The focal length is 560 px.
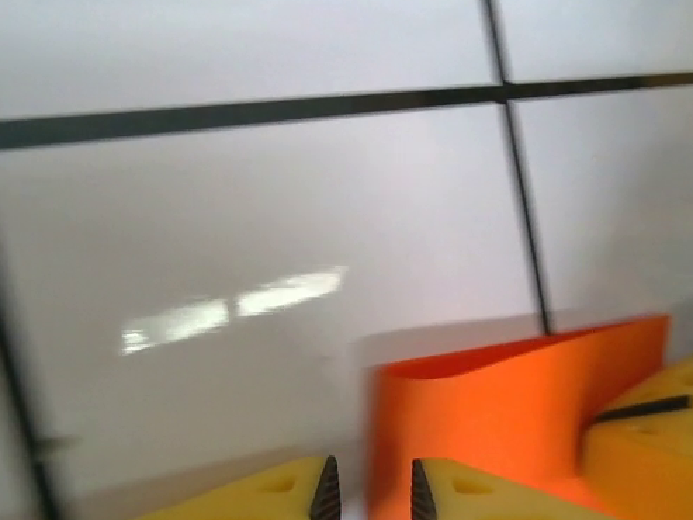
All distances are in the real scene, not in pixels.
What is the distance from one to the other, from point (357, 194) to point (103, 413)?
0.177 ft

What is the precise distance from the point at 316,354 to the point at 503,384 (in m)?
0.041

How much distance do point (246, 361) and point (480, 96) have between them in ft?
0.237

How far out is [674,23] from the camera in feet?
0.506

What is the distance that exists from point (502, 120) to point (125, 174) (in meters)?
0.077

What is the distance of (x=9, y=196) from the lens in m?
0.074

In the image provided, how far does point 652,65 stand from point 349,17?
9.5 centimetres

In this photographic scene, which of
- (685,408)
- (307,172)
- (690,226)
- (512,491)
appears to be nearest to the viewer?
(512,491)

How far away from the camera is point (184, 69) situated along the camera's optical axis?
0.086 meters

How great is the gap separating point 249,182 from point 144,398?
37 mm

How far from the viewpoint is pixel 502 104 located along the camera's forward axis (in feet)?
0.391

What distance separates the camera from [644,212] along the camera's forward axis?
0.143 m

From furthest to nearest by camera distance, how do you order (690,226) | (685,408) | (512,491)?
(690,226) → (685,408) → (512,491)

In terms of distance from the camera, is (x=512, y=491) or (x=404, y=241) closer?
(x=512, y=491)

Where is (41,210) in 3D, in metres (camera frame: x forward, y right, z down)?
(0.076, -0.041, -0.007)

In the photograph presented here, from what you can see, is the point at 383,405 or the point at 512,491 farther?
the point at 383,405

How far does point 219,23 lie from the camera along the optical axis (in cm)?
8.9

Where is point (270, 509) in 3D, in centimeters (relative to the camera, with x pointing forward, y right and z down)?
(7.0, -1.0, 3.2)

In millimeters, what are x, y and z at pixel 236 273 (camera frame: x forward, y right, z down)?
(89, -17, 2)

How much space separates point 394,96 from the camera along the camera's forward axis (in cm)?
10.5

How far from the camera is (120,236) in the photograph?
0.264ft

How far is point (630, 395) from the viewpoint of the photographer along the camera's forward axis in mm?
130

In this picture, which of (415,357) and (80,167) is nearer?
(80,167)
